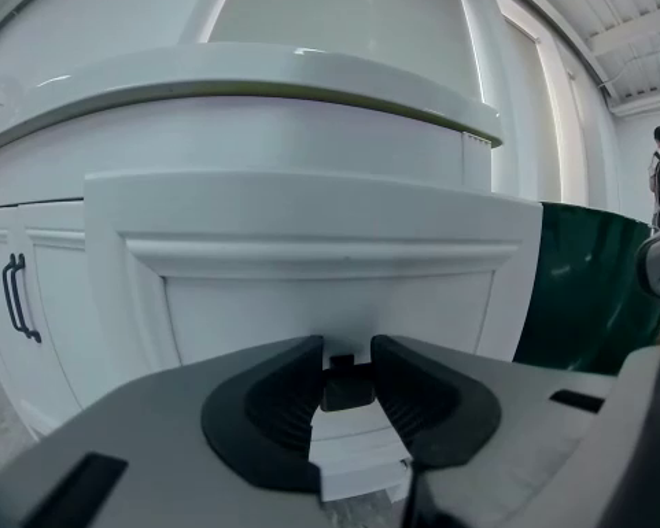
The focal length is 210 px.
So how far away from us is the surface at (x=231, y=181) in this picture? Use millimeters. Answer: 82mm
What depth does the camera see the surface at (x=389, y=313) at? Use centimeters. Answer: 10.9cm
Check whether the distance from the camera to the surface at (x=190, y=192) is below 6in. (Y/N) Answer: Y
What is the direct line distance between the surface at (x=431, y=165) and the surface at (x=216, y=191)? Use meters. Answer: 0.196m
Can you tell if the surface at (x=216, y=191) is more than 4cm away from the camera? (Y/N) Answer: Y
